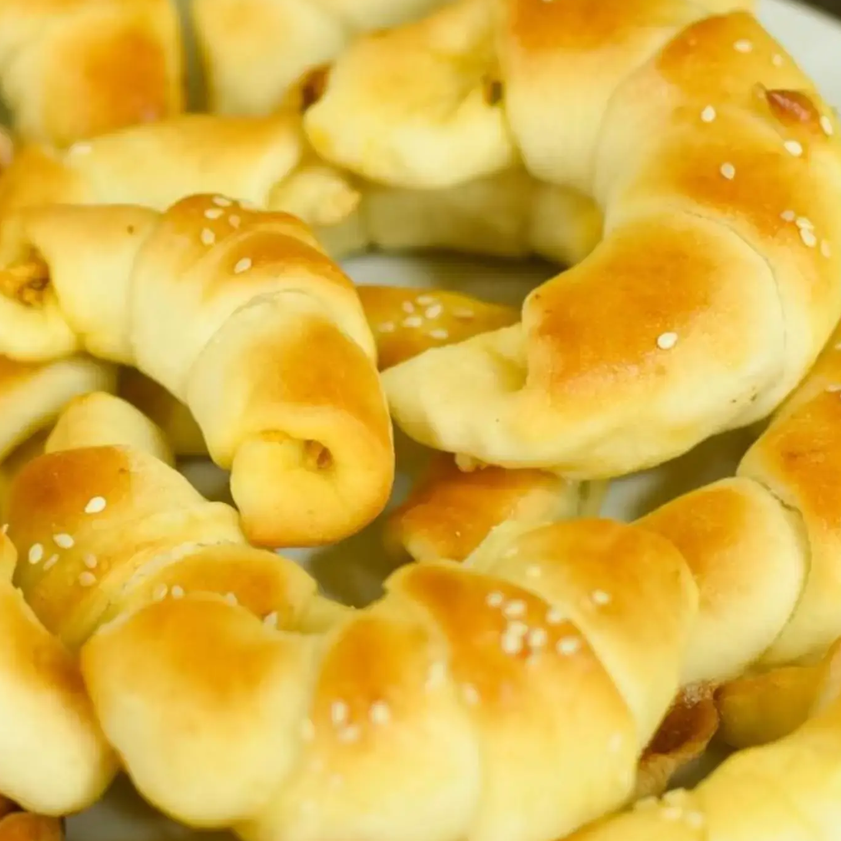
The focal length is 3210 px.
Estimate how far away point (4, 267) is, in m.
0.568
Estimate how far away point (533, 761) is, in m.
0.472
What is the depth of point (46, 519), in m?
0.530
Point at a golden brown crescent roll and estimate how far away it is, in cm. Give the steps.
Position in the image: (354, 686)
Edge pixels: (30, 602), (656, 725)
Span in the image = √((656 - 30)² + (725 - 602)²) = 638 px
Physical span ≈ 9.5 cm
Distance from the camera = focal length · physical span / span in the image = 3210 · 9.5 / 638 = 47.8 cm
